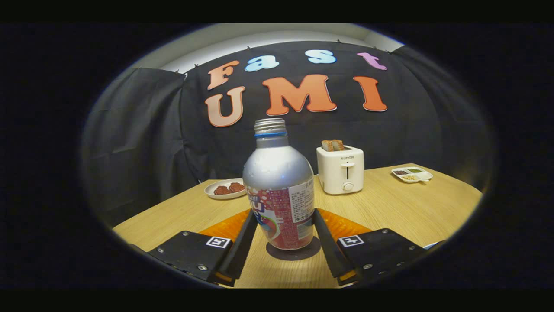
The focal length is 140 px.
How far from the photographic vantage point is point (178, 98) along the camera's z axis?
2.830 feet

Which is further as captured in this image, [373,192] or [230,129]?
[230,129]

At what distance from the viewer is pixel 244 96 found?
81.2cm

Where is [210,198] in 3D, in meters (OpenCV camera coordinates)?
(-0.281, 0.168, 0.504)

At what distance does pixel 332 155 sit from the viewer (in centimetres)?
38.6

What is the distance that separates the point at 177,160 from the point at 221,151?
391 mm

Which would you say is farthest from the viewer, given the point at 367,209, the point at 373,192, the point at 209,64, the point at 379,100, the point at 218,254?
the point at 209,64

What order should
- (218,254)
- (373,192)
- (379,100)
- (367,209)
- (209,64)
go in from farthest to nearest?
(209,64) → (379,100) → (373,192) → (367,209) → (218,254)

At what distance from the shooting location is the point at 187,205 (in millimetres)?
444

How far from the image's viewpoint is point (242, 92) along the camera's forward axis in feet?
2.65

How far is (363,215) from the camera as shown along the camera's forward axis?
275mm

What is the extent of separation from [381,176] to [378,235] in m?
0.54

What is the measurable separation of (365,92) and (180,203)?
3.694ft

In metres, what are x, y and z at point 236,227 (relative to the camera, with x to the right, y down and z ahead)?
(-0.037, 0.063, 0.103)

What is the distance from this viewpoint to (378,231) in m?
0.07

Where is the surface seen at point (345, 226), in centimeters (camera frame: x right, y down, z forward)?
(5.3, 6.0, 9.6)

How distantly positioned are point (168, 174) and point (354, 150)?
1189 millimetres

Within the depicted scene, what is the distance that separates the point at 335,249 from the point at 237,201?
1.423ft

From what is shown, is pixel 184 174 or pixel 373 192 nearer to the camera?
pixel 373 192

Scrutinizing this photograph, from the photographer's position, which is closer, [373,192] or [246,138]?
[373,192]

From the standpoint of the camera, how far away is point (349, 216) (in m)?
0.29

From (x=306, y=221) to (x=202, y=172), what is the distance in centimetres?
109.8

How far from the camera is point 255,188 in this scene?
4.35 inches
